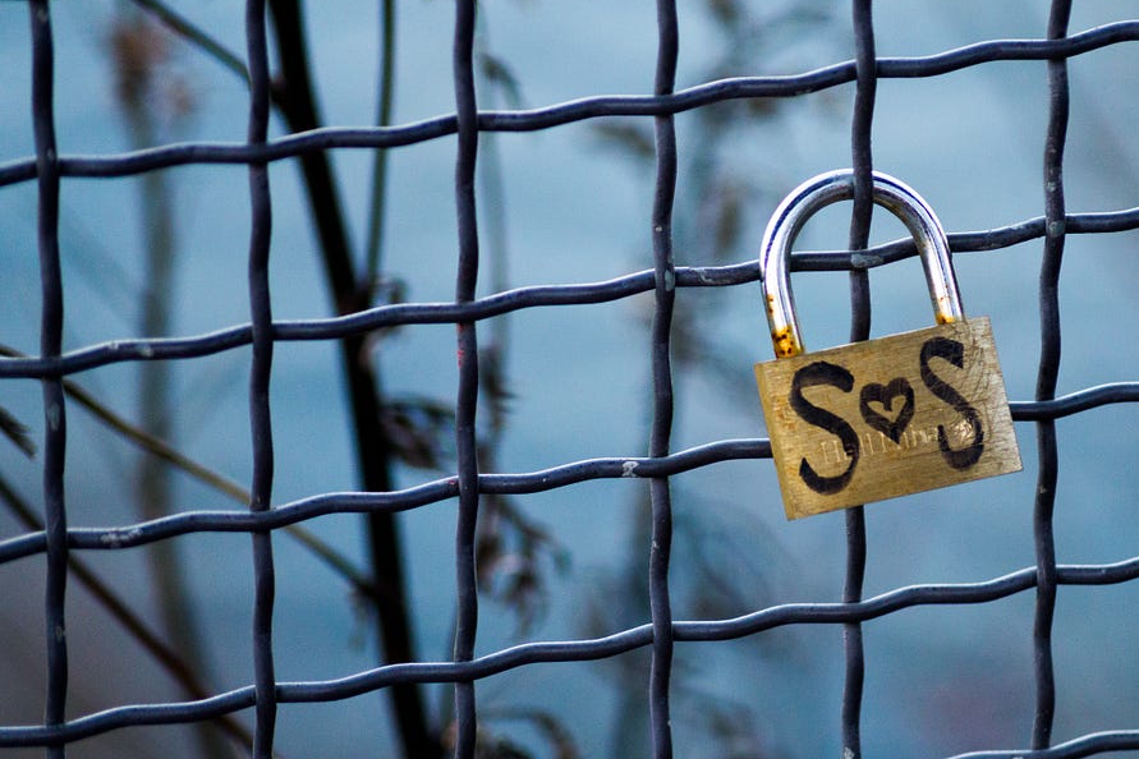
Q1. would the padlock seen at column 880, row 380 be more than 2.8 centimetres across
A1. Yes.

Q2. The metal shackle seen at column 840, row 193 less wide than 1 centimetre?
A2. No.

